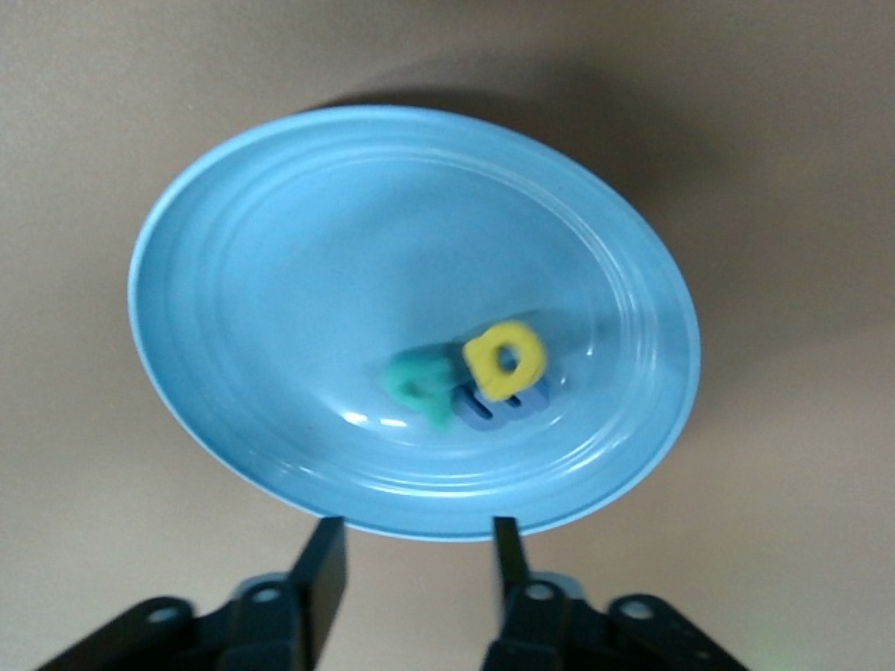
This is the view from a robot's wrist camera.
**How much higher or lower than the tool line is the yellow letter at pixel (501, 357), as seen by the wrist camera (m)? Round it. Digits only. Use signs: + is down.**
-0.05

